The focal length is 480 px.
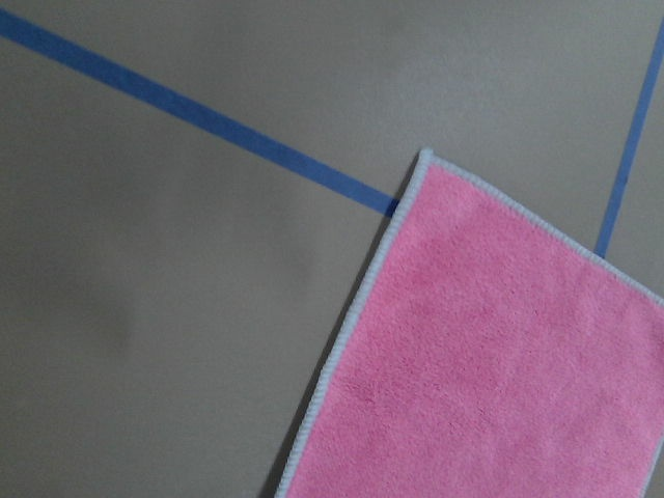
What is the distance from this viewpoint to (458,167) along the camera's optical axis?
0.257 meters

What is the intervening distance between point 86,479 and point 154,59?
181 mm

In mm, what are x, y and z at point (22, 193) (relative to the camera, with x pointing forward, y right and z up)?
(191, -123, 23)

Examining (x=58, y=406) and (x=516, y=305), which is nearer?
(x=58, y=406)

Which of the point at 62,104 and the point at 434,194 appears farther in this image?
the point at 434,194

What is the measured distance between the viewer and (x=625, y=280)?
30.4cm

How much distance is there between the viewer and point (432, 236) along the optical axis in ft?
0.834

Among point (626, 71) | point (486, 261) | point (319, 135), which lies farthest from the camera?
point (626, 71)

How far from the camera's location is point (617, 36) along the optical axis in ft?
0.982

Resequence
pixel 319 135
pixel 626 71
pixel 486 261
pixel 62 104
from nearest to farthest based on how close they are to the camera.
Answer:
pixel 62 104, pixel 319 135, pixel 486 261, pixel 626 71

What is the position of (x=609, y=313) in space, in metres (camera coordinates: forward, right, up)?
(0.299, 0.173, -0.039)

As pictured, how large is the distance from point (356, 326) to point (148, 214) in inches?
4.34

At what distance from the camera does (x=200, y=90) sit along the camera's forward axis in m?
0.214

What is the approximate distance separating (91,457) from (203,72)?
0.566 feet

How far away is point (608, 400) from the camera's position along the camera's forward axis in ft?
0.987

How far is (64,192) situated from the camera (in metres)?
0.196

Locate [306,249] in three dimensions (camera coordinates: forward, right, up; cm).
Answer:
(23.2, -1.2, 0.1)

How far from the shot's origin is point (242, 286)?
222mm

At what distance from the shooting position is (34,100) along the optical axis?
0.628ft

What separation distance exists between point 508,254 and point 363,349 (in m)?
0.100

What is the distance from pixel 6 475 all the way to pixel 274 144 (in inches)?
6.96

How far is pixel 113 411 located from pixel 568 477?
0.259 metres

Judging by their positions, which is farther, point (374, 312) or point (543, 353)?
point (543, 353)
